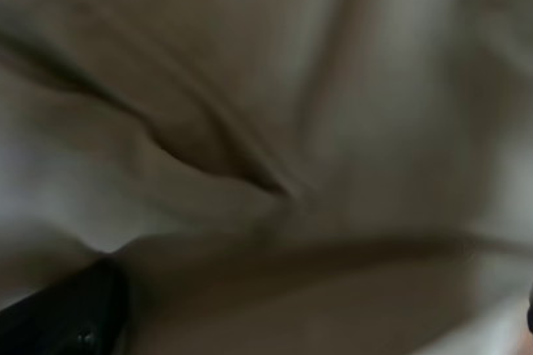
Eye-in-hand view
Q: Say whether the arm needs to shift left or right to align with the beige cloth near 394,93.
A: Pretty sure it's right.
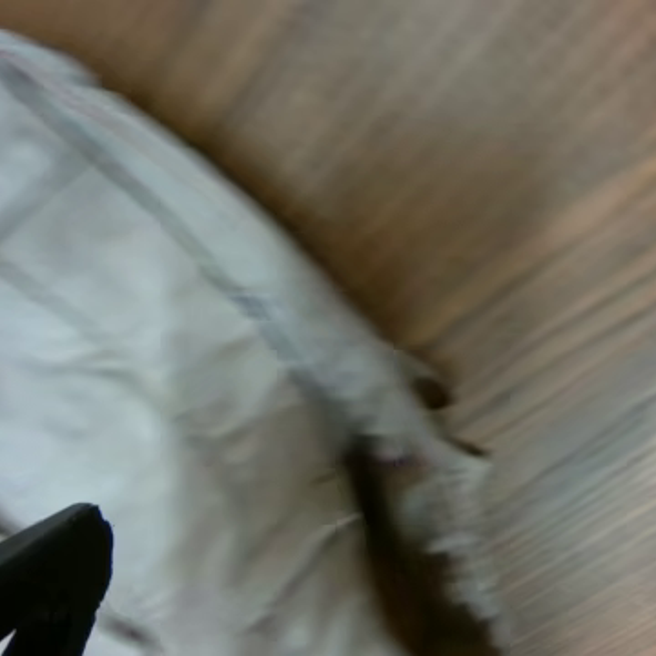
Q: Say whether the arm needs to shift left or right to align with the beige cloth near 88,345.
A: Pretty sure it's left.
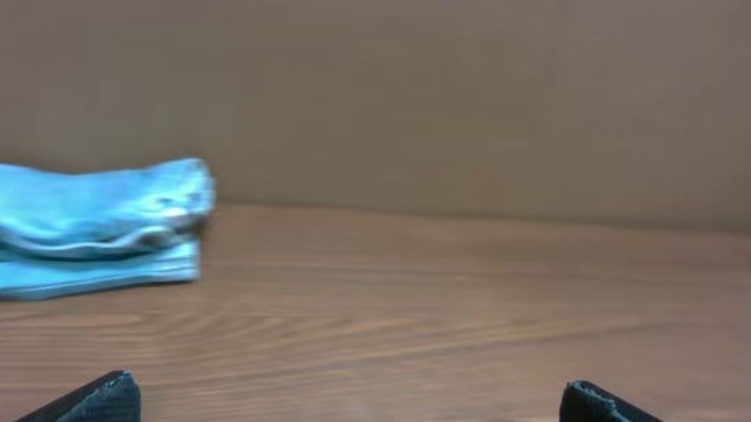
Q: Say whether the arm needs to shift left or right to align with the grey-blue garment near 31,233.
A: Pretty sure it's left.
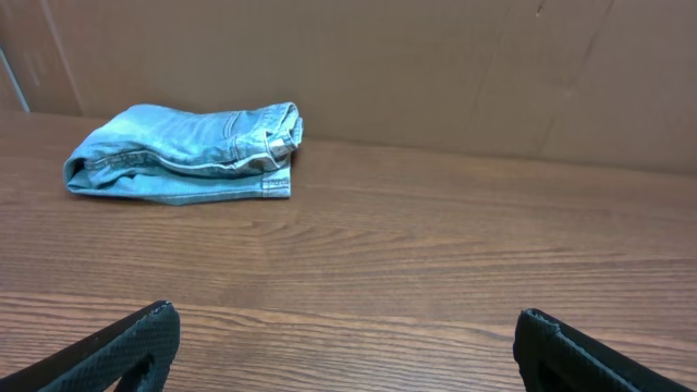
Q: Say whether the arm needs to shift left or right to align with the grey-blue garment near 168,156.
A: Pretty sure it's left.
